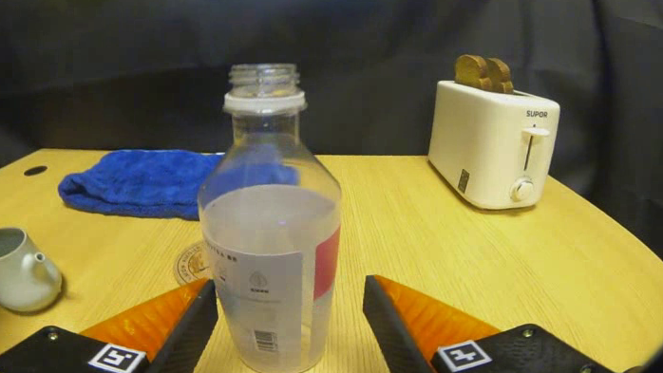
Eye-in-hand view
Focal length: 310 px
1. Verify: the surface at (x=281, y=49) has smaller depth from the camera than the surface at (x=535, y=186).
Nope
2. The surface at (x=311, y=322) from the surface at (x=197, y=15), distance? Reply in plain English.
Roughly 58.1 cm in a straight line.
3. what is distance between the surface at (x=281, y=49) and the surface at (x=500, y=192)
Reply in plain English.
Best guess: 43.7 cm.
